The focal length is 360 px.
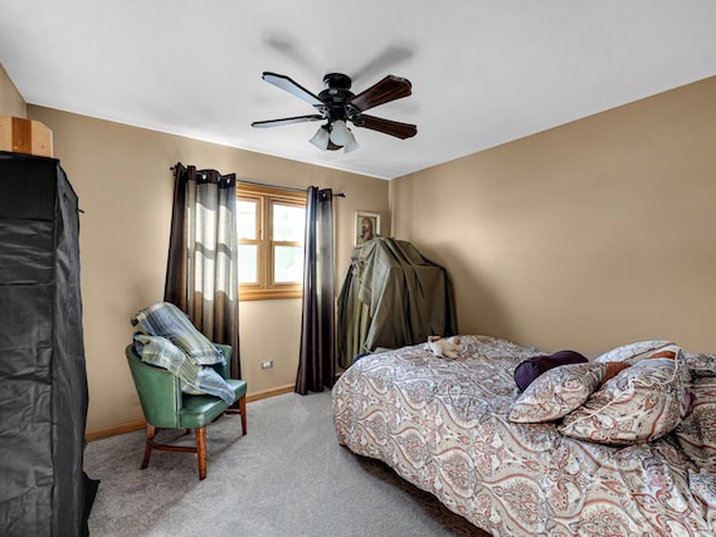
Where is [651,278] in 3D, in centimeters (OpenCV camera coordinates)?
(203, 7, 242)

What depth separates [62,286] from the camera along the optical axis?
4.01ft

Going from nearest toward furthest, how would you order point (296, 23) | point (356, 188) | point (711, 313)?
point (296, 23), point (711, 313), point (356, 188)

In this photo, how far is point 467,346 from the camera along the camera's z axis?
2991mm

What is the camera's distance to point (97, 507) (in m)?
2.07

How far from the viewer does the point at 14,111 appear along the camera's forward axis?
236cm

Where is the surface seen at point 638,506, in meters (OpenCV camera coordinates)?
(0.99, 0.83, 1.23)

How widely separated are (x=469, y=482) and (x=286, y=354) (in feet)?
8.15

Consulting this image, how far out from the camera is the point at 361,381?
8.27 ft

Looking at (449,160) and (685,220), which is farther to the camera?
(449,160)

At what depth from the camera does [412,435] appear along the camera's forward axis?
6.77ft

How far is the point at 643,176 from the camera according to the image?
96.5 inches

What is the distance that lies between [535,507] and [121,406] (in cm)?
305

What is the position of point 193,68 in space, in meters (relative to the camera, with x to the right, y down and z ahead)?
(-0.99, -1.20, 2.18)

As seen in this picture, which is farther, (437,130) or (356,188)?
(356,188)

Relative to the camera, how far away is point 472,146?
11.4 feet

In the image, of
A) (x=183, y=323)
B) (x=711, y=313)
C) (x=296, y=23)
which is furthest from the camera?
(x=183, y=323)

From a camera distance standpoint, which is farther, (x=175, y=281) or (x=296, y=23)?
(x=175, y=281)

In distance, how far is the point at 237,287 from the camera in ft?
10.9

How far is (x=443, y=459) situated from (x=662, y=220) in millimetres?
2143

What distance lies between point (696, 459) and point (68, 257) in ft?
7.92

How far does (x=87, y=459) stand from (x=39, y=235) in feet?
7.29

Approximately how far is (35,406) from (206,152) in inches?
106
